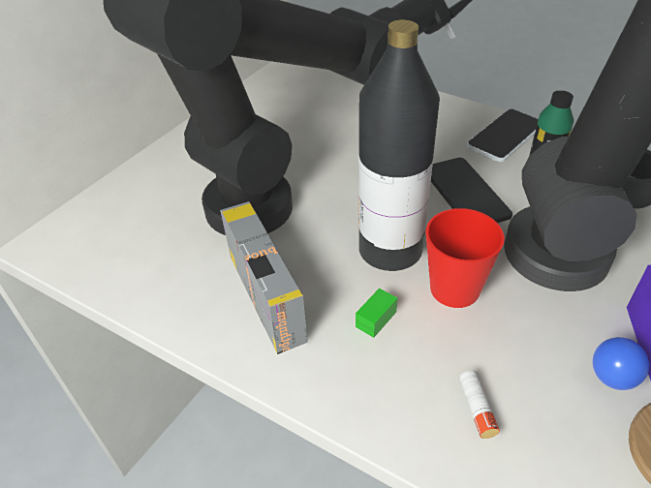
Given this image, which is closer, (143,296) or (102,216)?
(143,296)

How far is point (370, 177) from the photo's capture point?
669mm

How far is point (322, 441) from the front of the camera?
0.61 meters

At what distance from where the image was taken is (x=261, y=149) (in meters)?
0.74

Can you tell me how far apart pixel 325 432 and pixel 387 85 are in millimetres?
364

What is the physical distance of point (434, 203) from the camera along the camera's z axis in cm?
85.4

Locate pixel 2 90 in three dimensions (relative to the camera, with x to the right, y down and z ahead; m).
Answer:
(-0.397, -0.189, 0.743)

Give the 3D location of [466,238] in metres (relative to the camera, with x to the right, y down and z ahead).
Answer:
(0.177, -0.007, 0.718)

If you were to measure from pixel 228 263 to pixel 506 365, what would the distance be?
0.38 metres

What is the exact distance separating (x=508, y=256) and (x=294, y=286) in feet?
1.00

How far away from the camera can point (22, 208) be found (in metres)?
0.83

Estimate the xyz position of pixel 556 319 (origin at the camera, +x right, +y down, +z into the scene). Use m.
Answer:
(0.283, 0.092, 0.692)

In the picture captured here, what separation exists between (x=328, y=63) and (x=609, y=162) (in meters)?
0.39

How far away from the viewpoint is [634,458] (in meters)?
0.56

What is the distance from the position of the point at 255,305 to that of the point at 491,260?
0.29m

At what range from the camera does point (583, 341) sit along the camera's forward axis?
66.6cm

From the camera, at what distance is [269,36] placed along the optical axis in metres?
0.68

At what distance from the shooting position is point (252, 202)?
803mm

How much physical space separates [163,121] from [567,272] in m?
0.69
